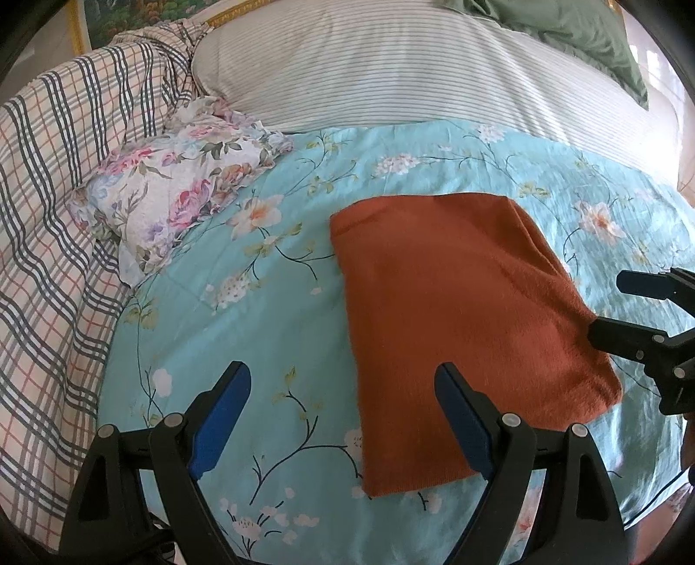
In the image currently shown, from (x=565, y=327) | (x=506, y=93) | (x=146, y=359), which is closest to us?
(x=565, y=327)

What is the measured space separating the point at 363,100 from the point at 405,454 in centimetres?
57.3

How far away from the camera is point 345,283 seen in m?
0.232

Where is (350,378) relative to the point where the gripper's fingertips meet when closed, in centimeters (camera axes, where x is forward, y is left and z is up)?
(8.0, -0.7, -3.5)

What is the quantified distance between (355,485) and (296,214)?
33.6 centimetres

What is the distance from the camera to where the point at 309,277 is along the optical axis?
0.290 metres

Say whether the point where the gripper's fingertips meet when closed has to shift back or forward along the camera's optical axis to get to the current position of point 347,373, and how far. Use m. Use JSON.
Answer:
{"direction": "forward", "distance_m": 0.084}

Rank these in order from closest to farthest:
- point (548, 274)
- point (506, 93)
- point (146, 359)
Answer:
point (548, 274)
point (146, 359)
point (506, 93)

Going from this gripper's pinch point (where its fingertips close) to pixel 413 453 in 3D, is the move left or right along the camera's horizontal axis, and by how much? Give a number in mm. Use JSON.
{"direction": "right", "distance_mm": 44}

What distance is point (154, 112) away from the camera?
1.184ft

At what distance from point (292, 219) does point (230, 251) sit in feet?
0.320

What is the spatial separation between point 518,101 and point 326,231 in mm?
496

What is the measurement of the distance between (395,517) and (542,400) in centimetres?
13.4

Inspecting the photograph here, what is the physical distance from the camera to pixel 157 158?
0.336 m

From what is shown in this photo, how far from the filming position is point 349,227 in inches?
11.53

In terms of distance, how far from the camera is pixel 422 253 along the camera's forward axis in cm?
23.3

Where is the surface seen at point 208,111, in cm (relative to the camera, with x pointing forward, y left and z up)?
(47.2, 32.0, 43.0)

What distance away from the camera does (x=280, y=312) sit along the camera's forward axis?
26.7 centimetres

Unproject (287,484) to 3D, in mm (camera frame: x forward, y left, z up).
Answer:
(159, 41, -143)

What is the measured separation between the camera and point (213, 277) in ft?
1.043

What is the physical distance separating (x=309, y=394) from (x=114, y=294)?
356 millimetres

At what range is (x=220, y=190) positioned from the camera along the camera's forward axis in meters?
0.430

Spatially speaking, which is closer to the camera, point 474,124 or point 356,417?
point 356,417

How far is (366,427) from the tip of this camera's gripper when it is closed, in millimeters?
59

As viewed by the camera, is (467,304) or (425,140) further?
(425,140)

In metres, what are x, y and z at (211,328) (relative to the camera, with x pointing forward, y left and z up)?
(0.266, 0.143, -0.039)

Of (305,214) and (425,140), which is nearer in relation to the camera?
(305,214)
